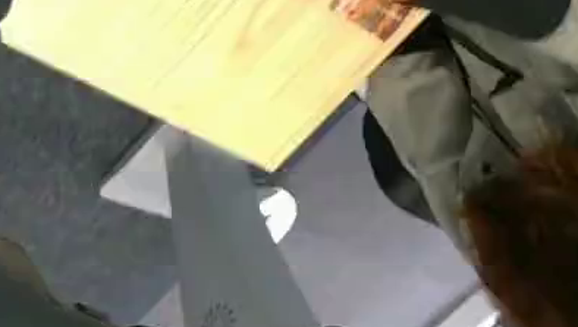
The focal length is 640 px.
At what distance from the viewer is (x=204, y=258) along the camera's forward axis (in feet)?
4.640

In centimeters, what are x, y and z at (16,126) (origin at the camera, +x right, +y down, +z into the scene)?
(-53.8, -6.9, 143.3)

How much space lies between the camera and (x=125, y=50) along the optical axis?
52.4 centimetres

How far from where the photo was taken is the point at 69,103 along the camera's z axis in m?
1.446

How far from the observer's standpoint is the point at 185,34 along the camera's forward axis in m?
0.536

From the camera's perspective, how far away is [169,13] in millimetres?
518

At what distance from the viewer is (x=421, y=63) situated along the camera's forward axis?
0.808 meters

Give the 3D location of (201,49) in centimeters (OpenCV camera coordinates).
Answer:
(-6.7, -9.2, 55.2)

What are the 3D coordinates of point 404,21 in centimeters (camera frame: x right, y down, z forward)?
(11.4, -13.9, 62.6)

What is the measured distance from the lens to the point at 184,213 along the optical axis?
1502 mm

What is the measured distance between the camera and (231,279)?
1356 millimetres

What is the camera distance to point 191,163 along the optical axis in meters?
1.551
